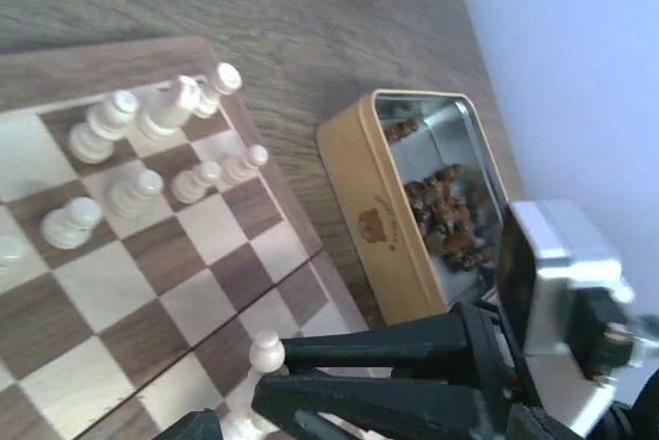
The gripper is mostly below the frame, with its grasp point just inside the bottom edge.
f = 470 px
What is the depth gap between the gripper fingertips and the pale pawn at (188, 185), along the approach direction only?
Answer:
14.7 cm
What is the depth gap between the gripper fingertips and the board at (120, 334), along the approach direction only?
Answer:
9.1 cm
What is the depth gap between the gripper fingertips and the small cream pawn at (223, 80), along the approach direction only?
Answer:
17.6 cm
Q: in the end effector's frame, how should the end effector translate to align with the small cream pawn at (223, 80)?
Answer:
left 7.0 cm, up 5.8 cm
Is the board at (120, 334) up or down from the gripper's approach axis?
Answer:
down
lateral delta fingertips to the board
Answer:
left 10.1 cm
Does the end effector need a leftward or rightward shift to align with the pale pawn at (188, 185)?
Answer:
left
